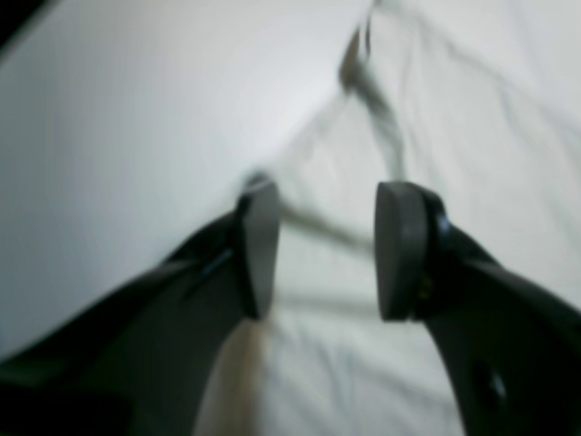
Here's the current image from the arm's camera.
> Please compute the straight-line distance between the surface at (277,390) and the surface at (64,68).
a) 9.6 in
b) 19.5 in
a
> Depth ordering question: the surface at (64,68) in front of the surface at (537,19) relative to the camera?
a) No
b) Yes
b
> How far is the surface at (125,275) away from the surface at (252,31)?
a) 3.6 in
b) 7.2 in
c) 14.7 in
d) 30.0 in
b
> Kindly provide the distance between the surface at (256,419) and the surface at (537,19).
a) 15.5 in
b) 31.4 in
a
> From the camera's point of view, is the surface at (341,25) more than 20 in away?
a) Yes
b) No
b
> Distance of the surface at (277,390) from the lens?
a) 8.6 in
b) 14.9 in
a
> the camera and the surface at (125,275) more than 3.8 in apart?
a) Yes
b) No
a
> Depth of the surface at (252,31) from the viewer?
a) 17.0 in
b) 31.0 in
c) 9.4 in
c
